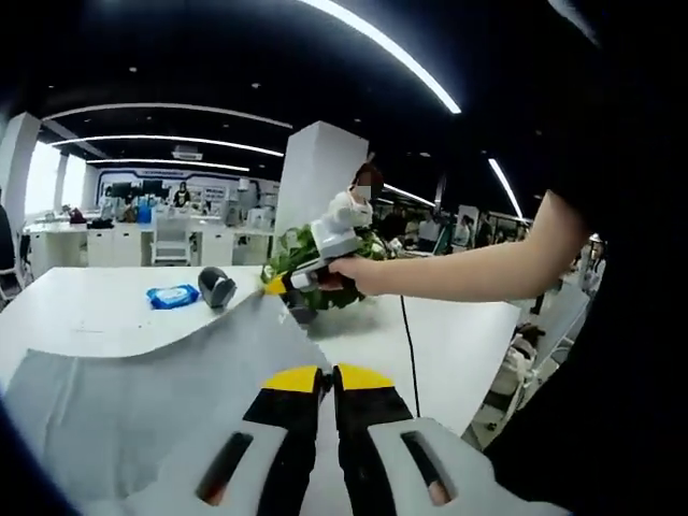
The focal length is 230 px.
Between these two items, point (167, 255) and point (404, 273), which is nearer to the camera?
point (404, 273)

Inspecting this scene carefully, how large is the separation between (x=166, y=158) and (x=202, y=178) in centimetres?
137.9

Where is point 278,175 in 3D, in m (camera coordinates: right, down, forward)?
(-1.576, -2.342, 5.775)

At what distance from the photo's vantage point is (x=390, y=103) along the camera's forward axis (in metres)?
2.591

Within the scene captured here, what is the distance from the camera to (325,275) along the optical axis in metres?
0.390

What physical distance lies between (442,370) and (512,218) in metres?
5.697

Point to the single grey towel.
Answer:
(161, 387)

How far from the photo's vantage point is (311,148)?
3.261 m

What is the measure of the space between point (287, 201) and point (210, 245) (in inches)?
65.92

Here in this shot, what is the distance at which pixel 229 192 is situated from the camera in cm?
572.4

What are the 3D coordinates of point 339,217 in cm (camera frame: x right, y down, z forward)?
(0.4, -7.0, 35.9)

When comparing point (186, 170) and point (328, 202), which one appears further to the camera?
point (186, 170)

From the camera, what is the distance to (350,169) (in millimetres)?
3650

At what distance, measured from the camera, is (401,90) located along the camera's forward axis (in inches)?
88.64

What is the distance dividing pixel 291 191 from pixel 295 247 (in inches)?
126.95

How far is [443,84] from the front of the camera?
62.02 inches

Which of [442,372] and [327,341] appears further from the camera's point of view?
[327,341]

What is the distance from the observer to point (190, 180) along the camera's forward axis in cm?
501.2
